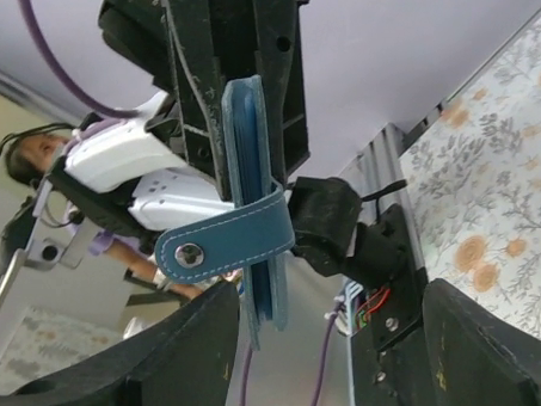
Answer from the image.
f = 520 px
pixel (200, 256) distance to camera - 7 inches
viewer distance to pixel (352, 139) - 33 inches
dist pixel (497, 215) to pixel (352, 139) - 15 inches
